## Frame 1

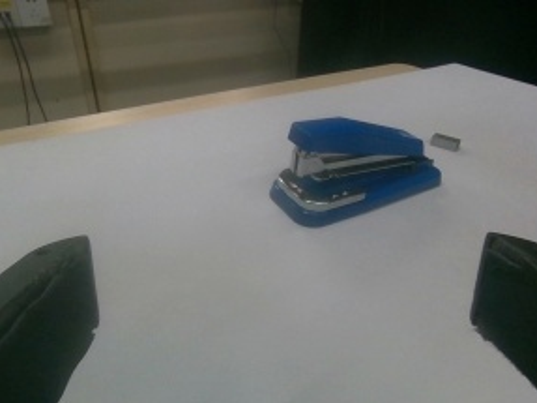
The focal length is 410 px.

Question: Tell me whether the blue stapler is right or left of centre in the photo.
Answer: Right.

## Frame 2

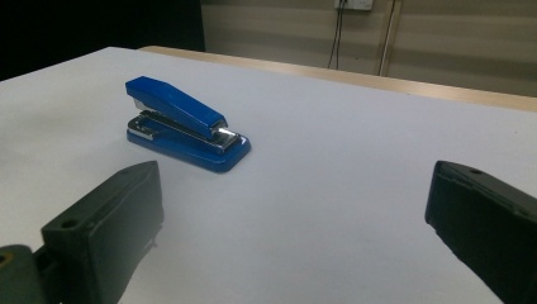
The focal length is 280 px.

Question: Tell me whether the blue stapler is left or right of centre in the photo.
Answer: Left.

